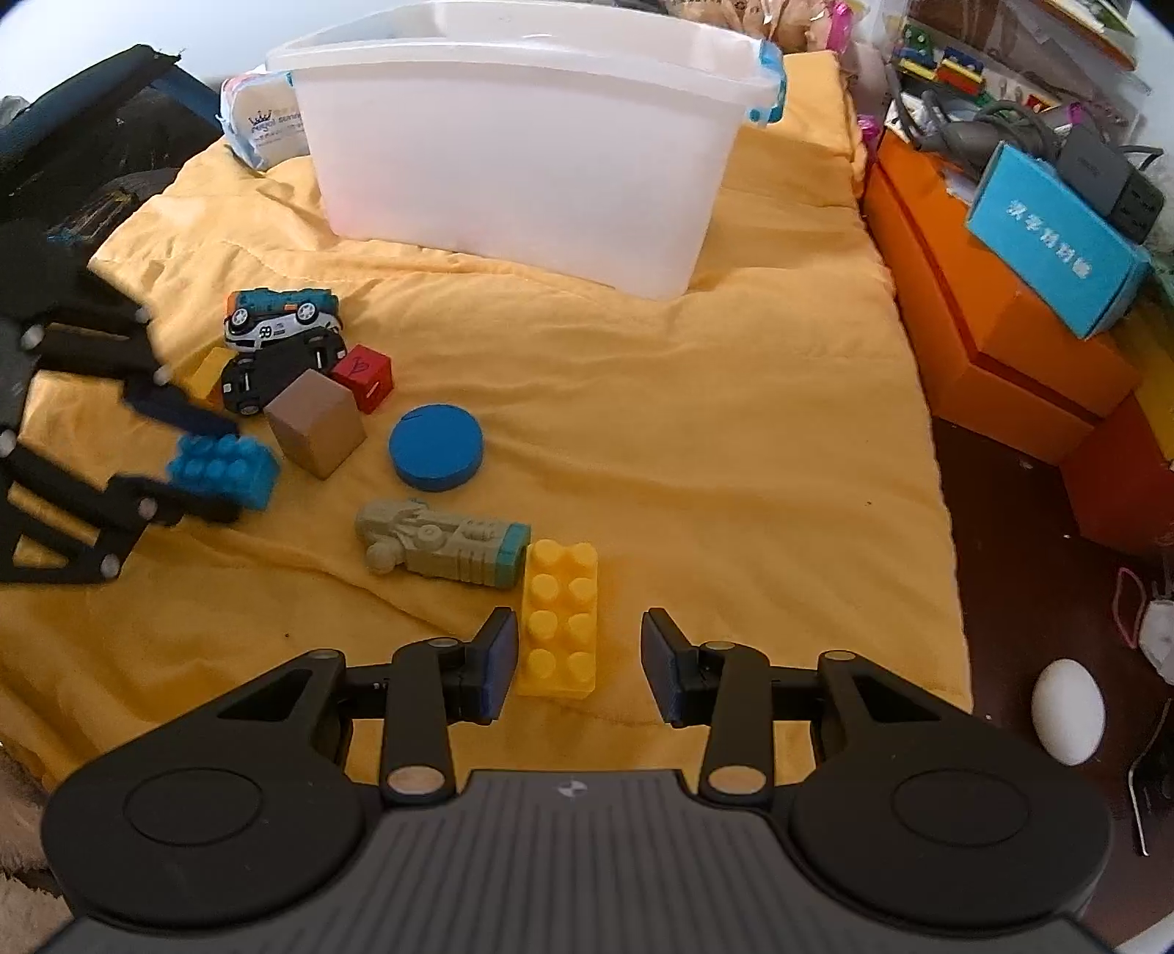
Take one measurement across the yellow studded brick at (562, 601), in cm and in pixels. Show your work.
Actual size ≈ 5.1 cm
Edges: (554, 699), (567, 543)
Size in pixels = √((567 − 554)² + (699 − 543)²) = 157 px
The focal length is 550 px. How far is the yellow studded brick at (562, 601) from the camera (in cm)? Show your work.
Distance from the camera = focal length × actual size / size in pixels = 550 × 5.1 / 157 = 17.9 cm
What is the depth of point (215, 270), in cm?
26.4
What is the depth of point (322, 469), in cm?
19.6
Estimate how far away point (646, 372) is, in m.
0.244
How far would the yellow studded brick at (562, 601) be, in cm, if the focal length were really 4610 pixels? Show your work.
Distance from the camera = focal length × actual size / size in pixels = 4610 × 5.1 / 157 = 149.8 cm
